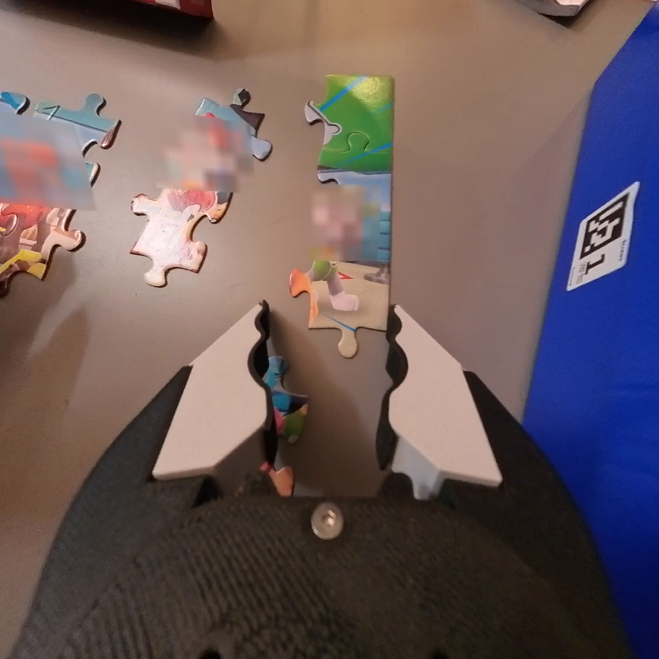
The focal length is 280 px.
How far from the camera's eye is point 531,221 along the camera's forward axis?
164mm

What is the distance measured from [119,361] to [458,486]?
173 millimetres

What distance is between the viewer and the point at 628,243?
0.355ft

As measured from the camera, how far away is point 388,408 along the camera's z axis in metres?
0.077

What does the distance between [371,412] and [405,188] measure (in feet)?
0.441

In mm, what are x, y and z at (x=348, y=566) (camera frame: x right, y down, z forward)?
(3, 38, 44)

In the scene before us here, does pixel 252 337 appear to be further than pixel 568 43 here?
No

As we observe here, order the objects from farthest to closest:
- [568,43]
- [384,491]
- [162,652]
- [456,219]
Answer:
1. [568,43]
2. [456,219]
3. [384,491]
4. [162,652]

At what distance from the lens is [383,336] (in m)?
0.153

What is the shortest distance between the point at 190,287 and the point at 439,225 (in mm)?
151

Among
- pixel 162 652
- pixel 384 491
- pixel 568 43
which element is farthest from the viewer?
pixel 568 43

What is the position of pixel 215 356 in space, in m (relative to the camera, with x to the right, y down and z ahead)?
(-0.039, 0.009, 0.095)

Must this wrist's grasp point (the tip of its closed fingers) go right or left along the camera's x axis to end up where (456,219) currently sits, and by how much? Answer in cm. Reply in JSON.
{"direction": "right", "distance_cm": 7.6}

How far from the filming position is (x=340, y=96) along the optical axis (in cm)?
18.4

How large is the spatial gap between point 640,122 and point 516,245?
6.4cm

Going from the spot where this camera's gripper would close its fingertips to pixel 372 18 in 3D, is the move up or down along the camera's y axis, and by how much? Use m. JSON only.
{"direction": "up", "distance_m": 0.206}

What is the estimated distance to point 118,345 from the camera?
0.155 metres

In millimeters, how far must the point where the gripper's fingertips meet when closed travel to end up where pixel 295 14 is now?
217

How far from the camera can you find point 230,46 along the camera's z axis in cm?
19.4

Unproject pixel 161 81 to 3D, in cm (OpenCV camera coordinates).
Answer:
(-11.5, -17.0, 18.9)

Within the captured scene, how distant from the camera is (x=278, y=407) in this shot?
0.147m

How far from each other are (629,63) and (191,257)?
0.259m

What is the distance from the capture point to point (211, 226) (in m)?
0.169

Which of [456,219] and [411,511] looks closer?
[411,511]

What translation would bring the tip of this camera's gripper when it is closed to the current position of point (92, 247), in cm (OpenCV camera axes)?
(-14.3, -3.5, 1.4)

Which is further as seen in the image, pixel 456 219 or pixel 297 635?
pixel 456 219

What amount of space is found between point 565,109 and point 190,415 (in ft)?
0.885
